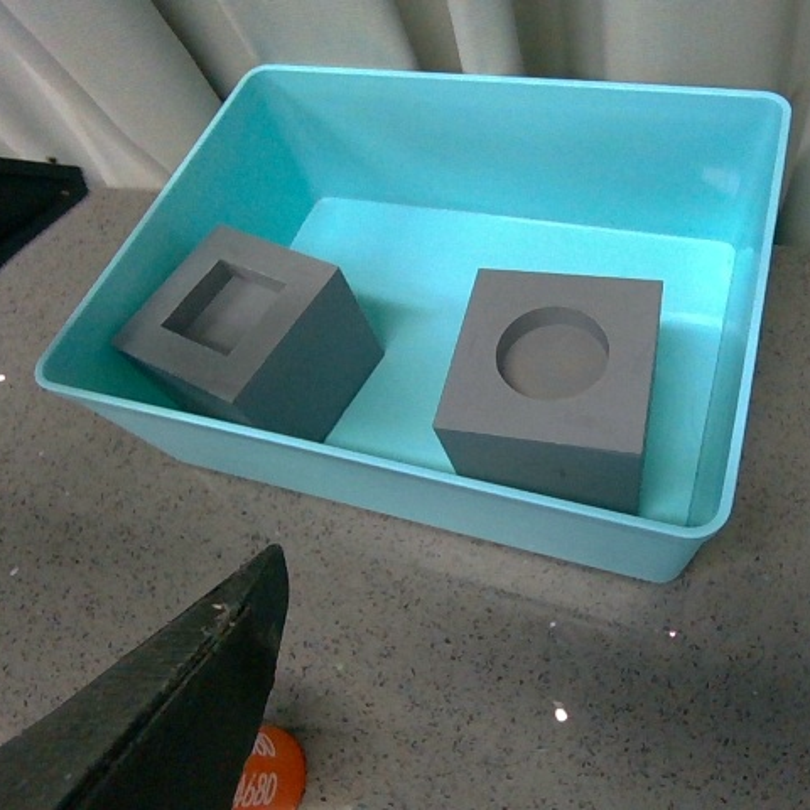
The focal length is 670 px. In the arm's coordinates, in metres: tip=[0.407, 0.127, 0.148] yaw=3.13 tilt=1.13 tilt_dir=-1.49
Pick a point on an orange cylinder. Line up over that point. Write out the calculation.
Orange cylinder: at (267, 773)
Where the gripper would land: (605, 760)
Offset right in the image ≈ -0.139 m
Offset up in the image ≈ -0.009 m
Image right, in the arm's axes = (cos(yaw), sin(yaw)) = (cos(3.13), sin(3.13)) = (-1.000, 0.012)
Image up, in the arm's axes = (-sin(yaw), cos(yaw)) = (-0.012, -1.000)
Move = offset right × image right + offset up × image up = -0.139 × (-1.000, 0.012) + (-0.009) × (-0.012, -1.000) = (0.139, 0.007) m
Goal = tip + move = (0.407, 0.127) + (0.139, 0.007) = (0.546, 0.134) m
Length of the move = √(0.139² + 0.007²) = 0.139 m
Lined up already (within 0.02 m)? 0.139 ≥ 0.02, so no
